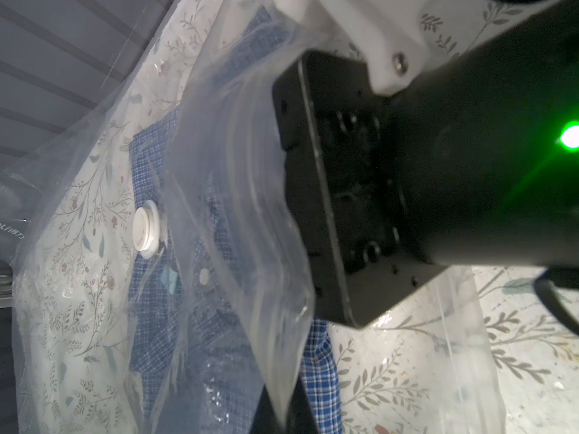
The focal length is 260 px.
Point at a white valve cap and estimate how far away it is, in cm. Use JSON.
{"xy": [147, 227], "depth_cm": 25.9}
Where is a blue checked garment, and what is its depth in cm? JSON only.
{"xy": [157, 285], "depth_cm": 27.7}
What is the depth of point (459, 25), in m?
0.163
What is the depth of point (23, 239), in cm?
46.2
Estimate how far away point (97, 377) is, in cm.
33.8
